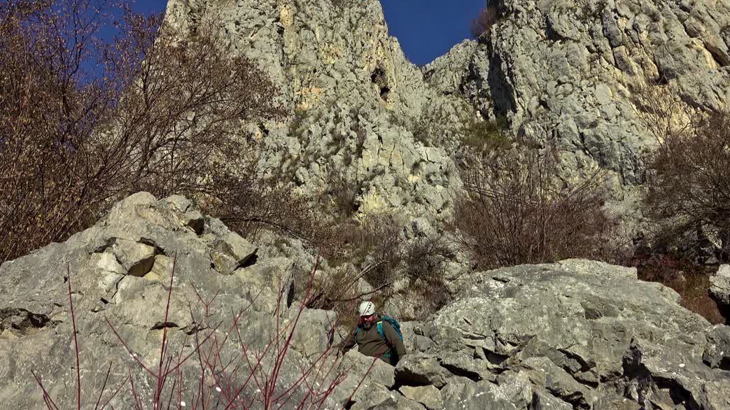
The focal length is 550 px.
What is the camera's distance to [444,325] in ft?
22.9

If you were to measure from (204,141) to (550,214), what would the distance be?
8555 mm

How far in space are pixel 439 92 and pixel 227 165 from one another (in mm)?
21926

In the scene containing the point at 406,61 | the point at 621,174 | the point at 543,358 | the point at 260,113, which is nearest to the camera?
the point at 543,358

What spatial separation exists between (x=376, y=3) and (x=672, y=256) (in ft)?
71.9

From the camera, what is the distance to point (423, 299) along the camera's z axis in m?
16.7

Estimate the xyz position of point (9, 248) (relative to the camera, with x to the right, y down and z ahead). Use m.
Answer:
(-4.29, 0.52, 6.94)

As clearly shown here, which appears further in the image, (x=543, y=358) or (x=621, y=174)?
(x=621, y=174)

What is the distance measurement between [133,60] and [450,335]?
8.74 metres

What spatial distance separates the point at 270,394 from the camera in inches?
94.9

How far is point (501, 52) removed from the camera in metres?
30.0

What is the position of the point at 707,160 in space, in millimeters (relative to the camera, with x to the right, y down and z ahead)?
(10610, -1376, 16439)

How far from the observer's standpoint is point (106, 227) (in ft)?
18.3

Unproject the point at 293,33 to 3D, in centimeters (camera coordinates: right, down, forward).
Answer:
(-375, -910, 2941)

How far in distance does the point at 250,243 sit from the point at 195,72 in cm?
737

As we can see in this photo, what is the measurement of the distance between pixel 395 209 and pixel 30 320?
1756cm

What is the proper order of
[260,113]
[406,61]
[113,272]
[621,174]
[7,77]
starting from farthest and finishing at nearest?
[406,61] → [621,174] → [260,113] → [7,77] → [113,272]

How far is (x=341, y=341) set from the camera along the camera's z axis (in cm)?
649

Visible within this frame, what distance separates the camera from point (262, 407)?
4.36m

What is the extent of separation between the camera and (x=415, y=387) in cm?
581

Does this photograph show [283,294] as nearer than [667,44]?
Yes

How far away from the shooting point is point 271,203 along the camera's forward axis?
14191mm
